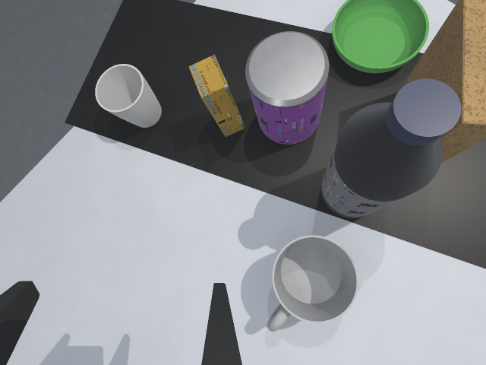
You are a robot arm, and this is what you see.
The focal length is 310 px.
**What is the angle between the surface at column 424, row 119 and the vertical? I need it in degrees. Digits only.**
90

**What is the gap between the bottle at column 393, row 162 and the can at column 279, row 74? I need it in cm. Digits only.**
4.3

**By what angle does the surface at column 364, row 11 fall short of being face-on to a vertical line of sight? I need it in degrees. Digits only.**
51

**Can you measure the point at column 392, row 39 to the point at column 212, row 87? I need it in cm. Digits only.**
24.1

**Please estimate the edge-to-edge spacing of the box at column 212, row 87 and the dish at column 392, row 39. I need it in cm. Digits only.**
13.2

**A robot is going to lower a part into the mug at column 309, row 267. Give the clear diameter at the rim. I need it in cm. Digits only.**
6.9

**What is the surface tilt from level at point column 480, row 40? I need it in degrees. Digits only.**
0

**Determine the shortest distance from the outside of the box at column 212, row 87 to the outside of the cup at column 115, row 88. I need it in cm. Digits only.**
6.5

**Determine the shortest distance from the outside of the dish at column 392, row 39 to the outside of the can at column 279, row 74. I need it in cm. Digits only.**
4.7

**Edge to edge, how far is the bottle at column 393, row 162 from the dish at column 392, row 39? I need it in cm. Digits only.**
9.7

